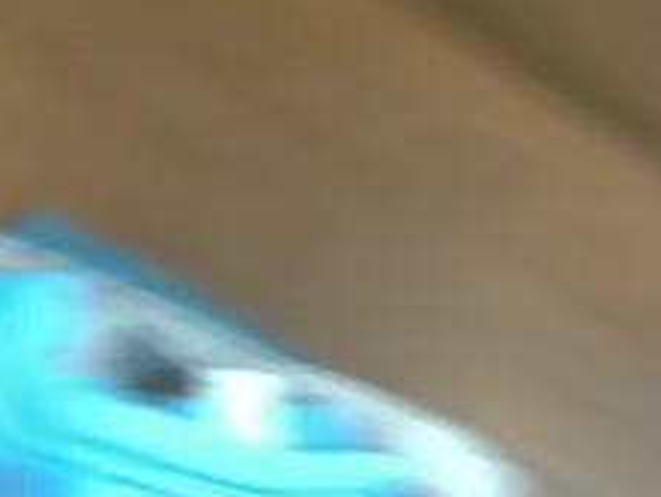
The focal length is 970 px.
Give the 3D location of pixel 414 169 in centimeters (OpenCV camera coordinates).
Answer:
(3.9, -4.0, 50.6)

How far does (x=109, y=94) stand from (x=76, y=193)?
5.7cm

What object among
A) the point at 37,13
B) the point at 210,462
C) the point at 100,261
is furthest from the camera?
the point at 37,13

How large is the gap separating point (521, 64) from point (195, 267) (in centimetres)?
20.5

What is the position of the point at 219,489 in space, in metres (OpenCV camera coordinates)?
(-0.036, 0.077, 0.310)

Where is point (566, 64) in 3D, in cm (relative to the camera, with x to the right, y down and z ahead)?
(11.3, -9.2, 51.8)

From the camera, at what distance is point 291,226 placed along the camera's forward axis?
47.7cm

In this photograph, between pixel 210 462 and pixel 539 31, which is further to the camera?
pixel 539 31

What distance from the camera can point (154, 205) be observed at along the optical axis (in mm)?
461

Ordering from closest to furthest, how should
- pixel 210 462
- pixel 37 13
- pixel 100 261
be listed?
pixel 210 462, pixel 100 261, pixel 37 13

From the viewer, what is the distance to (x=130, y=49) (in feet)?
1.601

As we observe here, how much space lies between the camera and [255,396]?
33.3 cm

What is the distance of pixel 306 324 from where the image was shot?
1.514ft

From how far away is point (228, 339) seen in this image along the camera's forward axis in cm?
44.4

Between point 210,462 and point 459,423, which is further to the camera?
point 459,423

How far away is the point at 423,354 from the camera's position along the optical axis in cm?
47.2

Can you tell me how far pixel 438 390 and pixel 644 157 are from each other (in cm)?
17.3

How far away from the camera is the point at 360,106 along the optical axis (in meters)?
0.512

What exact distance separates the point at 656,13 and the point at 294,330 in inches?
8.35

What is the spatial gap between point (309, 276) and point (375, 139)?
0.084 metres

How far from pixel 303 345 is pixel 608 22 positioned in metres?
0.205

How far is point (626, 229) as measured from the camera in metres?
0.526
